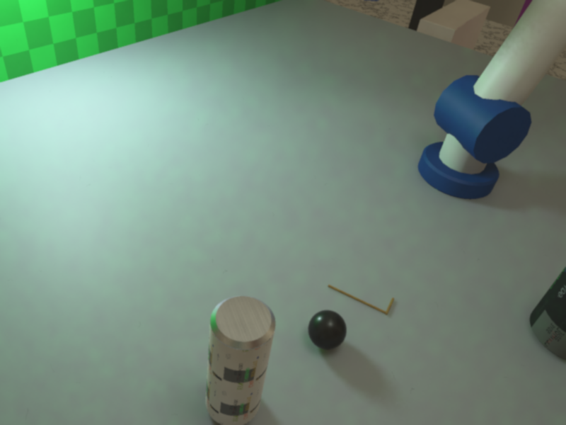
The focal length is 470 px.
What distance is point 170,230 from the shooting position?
2.099 feet

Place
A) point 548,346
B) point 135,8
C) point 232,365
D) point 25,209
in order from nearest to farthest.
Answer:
point 232,365
point 548,346
point 25,209
point 135,8

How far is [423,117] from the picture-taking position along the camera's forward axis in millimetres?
1007

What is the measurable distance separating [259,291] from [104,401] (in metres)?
0.21

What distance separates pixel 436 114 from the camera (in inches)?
31.23

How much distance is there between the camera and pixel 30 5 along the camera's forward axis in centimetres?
86.3

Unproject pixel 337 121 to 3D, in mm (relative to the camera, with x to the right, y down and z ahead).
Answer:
(108, -182, 943)

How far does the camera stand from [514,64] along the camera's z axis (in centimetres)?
68.9

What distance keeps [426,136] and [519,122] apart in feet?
0.78

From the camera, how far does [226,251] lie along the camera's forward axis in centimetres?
62.3

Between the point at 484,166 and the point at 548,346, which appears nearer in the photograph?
the point at 548,346

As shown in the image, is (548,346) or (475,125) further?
(475,125)

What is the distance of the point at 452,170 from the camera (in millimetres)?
791

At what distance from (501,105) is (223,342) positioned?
1.854 ft

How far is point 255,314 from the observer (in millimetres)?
385

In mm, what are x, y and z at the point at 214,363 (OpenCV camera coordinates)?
(-57, 125, 392)

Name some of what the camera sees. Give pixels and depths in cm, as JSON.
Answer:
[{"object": "can", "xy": [238, 358], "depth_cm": 37.1}, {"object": "ball", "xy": [327, 329], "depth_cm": 50.1}, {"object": "hex key", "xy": [364, 302], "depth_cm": 58.4}]

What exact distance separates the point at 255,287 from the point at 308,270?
77 millimetres
